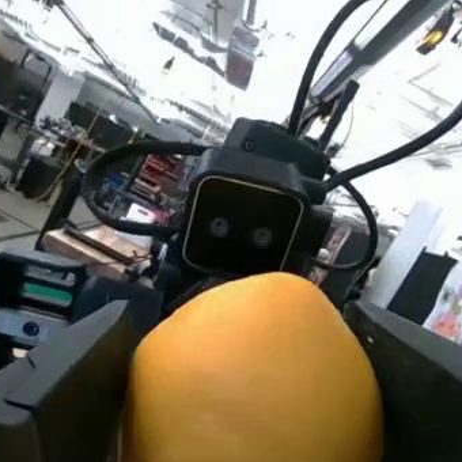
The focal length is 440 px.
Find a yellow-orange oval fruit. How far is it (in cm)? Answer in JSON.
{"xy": [252, 415], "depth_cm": 7.5}
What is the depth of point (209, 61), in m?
4.928
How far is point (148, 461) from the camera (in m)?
0.078
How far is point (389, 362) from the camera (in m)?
0.085
